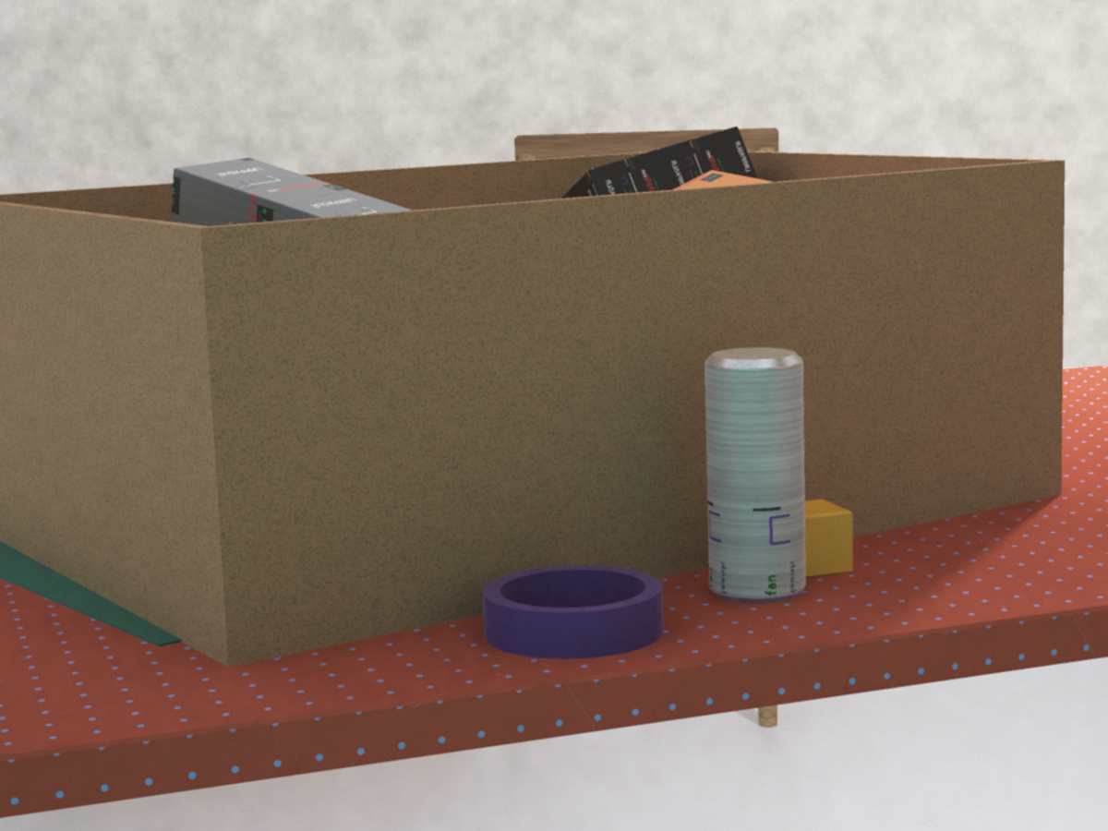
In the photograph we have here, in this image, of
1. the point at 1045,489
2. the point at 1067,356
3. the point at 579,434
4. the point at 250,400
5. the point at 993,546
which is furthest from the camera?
the point at 1067,356

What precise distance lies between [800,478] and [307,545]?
26.8 cm

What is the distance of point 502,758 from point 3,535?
1.623 meters

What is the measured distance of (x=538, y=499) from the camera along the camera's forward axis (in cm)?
110.0

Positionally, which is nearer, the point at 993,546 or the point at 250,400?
the point at 250,400

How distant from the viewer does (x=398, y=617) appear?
1060 millimetres

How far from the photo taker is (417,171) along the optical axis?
1.480 meters

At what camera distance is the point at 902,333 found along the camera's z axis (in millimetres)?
1235

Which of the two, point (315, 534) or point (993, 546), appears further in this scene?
point (993, 546)

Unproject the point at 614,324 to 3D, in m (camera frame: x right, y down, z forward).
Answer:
(0.033, -0.050, 1.114)

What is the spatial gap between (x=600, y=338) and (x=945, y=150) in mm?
2782

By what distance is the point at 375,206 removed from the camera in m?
1.258

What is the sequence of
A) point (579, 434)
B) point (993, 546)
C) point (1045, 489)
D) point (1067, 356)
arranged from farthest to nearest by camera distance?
point (1067, 356) → point (1045, 489) → point (993, 546) → point (579, 434)

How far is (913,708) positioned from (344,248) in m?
2.140

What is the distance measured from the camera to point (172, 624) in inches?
41.93

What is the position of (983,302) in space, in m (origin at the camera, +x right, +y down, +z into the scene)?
(0.271, -0.071, 1.270)

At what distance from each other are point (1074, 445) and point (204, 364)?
75.5cm

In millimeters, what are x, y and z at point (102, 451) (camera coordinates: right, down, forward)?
(-251, 20, 1120)

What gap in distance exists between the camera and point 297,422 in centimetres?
101.3

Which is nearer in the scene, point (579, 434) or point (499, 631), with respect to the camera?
point (499, 631)

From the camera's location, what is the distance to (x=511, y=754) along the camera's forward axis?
2.850 meters

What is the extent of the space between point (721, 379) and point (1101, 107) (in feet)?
9.342

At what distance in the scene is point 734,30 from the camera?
3.772 meters
